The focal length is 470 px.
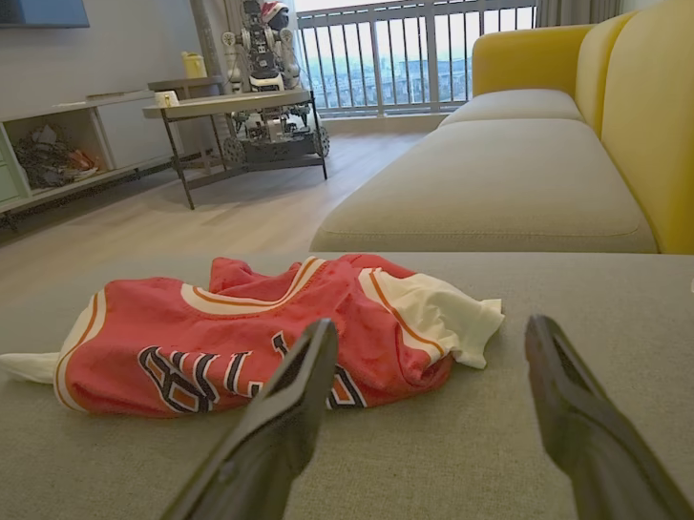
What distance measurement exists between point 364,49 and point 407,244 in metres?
3.777

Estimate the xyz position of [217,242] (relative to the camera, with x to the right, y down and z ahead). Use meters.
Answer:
(-0.489, -0.062, 1.920)

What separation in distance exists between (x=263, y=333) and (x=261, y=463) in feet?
0.849

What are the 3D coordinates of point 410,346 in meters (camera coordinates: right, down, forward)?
(0.041, 0.056, 0.301)

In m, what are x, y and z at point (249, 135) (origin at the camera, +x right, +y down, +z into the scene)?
(-0.616, -0.807, 3.260)

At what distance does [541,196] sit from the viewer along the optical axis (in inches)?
30.12

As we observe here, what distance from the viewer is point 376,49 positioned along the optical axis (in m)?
4.057

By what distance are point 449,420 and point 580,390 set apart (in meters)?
0.217

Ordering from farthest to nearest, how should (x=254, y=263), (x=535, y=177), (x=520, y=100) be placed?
(x=520, y=100), (x=535, y=177), (x=254, y=263)

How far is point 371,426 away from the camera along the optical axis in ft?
0.952

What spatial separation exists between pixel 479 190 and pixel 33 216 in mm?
2604

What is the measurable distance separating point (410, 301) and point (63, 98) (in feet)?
9.993

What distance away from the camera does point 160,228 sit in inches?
85.87

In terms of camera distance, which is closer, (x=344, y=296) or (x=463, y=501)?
(x=463, y=501)

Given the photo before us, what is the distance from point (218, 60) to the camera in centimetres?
358.4

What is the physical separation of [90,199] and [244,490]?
313.9cm

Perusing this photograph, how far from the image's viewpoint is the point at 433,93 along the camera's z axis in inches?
157.26

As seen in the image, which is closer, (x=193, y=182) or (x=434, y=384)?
(x=434, y=384)

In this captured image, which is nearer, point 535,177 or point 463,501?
point 463,501

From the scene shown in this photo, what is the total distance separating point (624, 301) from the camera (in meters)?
0.367

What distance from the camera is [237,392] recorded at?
11.84 inches

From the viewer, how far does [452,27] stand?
3.767m

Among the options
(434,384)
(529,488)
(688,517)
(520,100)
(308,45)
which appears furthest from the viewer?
(308,45)
